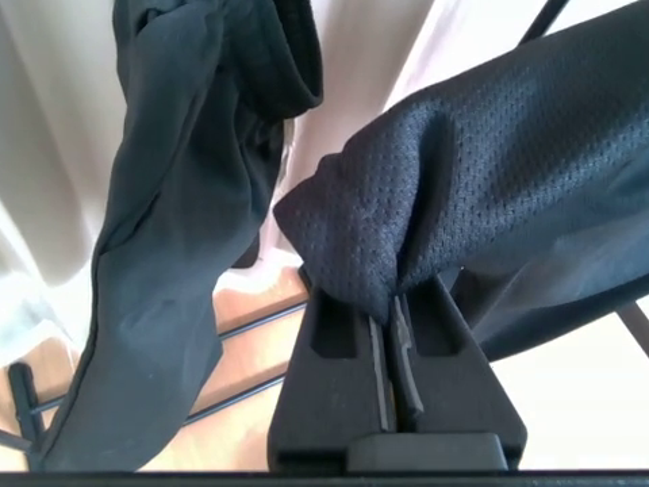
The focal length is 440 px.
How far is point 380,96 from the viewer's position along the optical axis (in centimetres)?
76.0

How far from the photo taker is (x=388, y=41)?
2.154 feet

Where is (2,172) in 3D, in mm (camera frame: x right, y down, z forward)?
(-410, -90, 561)

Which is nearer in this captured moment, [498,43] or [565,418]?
[498,43]

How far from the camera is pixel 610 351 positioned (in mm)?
1485

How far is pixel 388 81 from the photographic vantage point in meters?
0.728

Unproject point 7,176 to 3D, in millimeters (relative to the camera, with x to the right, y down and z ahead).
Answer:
(-410, -87, 572)

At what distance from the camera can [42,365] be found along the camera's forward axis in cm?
110.5

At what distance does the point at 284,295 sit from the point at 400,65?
0.794 meters

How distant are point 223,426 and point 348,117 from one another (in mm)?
812

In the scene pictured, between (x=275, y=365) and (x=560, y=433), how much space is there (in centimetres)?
87.3

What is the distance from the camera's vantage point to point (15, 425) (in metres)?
1.015

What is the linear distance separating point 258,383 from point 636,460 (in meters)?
1.154

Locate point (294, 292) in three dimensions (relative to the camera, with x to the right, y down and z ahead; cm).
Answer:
(-9.3, 14.9, 132.1)

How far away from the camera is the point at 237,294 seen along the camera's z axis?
4.205 feet

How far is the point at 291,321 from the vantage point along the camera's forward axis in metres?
1.273

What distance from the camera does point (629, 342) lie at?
4.999 feet

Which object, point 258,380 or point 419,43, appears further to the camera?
point 258,380

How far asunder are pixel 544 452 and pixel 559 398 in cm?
18.7

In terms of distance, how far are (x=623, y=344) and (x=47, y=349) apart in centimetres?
181.4

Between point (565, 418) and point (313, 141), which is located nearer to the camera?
point (313, 141)
